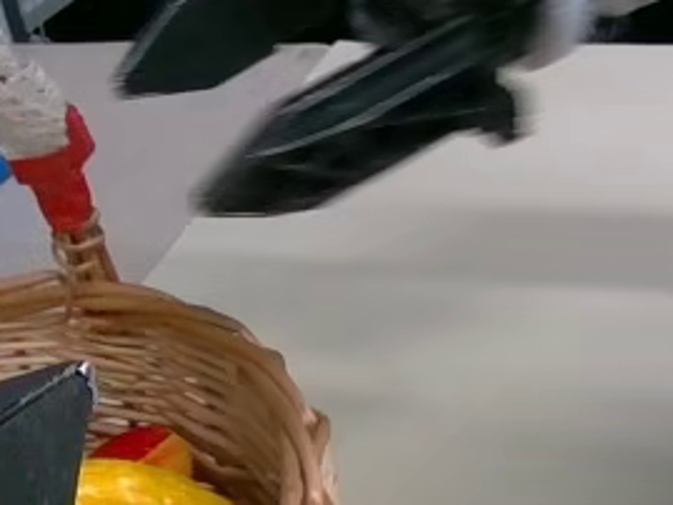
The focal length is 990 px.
Q: i need the depth for point <426, 476>
A rough figure will do.
A: roughly 36 centimetres
Q: Report the depth value at point <166, 456>. A rough figure will do.
A: roughly 31 centimetres
Q: Of point <246, 333> and point <489, 383>, which sits deeper in the scene?
A: point <489, 383>
Q: depth from camera for point <188, 428>
A rough figure will do.
A: roughly 31 centimetres
Q: How far is point <188, 428> located from point <246, 333>? A rough figure will do.
A: roughly 5 centimetres
